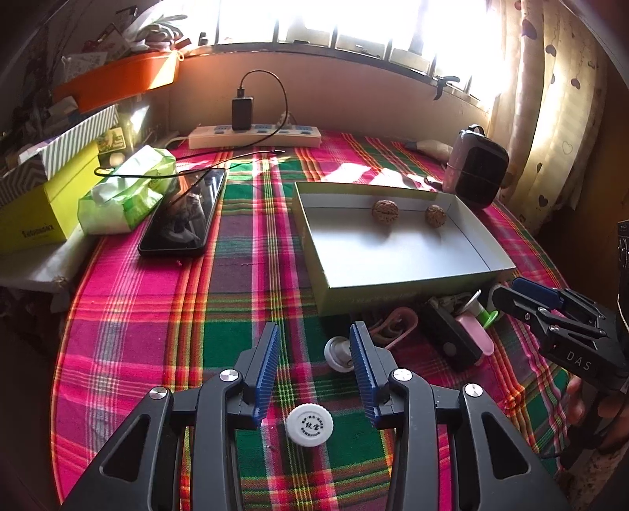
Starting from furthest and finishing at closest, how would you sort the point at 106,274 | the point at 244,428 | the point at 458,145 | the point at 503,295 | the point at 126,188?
1. the point at 458,145
2. the point at 126,188
3. the point at 106,274
4. the point at 503,295
5. the point at 244,428

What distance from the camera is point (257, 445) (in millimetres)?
116

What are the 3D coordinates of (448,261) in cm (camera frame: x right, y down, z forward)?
(15.6, -0.7, 25.3)

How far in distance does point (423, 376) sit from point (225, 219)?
0.795 ft

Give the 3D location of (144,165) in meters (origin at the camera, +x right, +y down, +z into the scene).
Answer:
(-0.212, -0.127, 0.228)

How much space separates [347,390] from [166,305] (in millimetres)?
154

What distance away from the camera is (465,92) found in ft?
1.55

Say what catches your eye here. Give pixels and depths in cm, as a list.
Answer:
- plaid tablecloth (157, 314): 16.2 cm
- white bottle cap (309, 424): 11.5 cm

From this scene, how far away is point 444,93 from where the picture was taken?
47.2 cm

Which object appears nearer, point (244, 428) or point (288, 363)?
point (244, 428)

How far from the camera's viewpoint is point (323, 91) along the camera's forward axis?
0.47 m

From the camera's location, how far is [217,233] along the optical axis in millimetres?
233

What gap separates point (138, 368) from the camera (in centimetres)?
13.0

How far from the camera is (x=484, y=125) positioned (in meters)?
0.54

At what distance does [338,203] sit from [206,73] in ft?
1.56

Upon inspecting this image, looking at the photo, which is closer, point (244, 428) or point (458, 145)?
point (244, 428)

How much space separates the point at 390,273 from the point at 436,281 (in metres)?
0.05

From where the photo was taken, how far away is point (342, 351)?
14.9 centimetres
